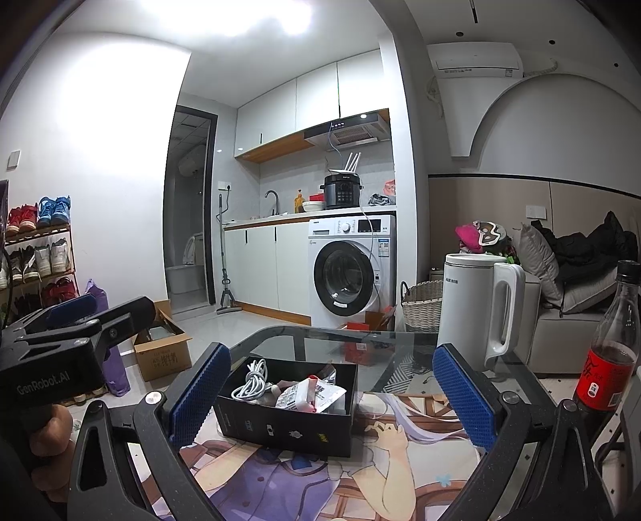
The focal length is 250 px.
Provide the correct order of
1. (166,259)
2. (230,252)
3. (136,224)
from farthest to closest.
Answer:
(230,252)
(166,259)
(136,224)

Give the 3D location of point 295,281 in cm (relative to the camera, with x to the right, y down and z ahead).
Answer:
(-29.6, 3.5, 198.2)

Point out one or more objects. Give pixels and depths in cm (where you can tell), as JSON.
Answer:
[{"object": "black open box", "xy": [287, 415], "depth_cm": 23.8}, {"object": "white kettle", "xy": [483, 309], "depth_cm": 38.3}, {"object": "coiled white cable", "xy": [251, 381]}, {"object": "cola bottle", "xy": [611, 345]}]

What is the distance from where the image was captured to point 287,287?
203.4 centimetres

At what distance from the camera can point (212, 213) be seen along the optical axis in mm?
2280

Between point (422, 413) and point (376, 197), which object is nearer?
point (422, 413)

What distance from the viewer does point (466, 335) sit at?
406mm

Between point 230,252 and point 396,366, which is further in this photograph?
point 230,252

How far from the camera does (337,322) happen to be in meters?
1.66

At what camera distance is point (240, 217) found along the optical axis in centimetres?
257.1

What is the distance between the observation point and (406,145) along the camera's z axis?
1.32 metres

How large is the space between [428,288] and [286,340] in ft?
3.29

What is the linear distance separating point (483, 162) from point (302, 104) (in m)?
1.66

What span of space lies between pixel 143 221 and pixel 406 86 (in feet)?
6.45

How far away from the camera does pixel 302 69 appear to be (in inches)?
67.93

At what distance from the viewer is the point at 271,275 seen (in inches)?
83.44

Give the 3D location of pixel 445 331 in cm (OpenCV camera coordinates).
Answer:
(22.9, 10.9, 45.4)

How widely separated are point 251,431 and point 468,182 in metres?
2.03
